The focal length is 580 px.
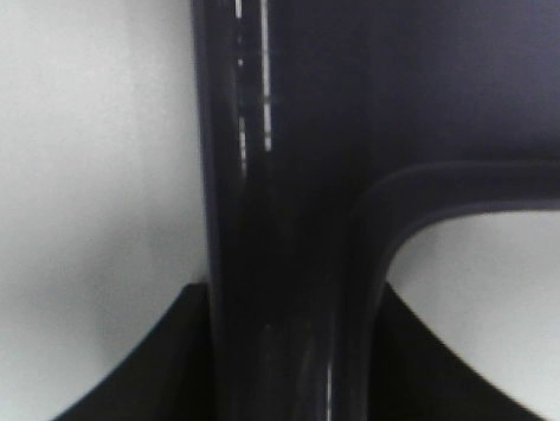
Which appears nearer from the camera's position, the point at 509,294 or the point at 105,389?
the point at 105,389

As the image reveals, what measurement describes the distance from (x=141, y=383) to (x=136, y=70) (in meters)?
0.056

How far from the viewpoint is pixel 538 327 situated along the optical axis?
130 mm

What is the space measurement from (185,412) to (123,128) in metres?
0.052

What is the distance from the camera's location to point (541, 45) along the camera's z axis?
11.0 centimetres

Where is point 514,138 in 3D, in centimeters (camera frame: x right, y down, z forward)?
(4.7, -1.4, 11.6)

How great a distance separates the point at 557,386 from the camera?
0.135m

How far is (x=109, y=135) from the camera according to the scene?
11.1 centimetres

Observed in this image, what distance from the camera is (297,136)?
4.37 inches

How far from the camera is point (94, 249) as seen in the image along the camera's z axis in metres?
0.118

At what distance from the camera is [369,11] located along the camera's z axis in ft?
0.349

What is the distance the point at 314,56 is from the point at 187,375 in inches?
2.34

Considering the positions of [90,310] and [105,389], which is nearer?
[105,389]

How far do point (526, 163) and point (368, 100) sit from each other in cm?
3.6

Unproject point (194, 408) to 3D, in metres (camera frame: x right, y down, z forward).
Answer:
(-0.014, 0.033, 0.100)

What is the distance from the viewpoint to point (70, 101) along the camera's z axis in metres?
0.108

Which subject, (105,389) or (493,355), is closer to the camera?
(105,389)

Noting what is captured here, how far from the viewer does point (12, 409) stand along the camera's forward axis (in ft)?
0.424

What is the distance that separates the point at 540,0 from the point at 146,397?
0.315 ft

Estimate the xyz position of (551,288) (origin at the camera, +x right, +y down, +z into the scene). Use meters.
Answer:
(0.058, 0.016, 0.126)
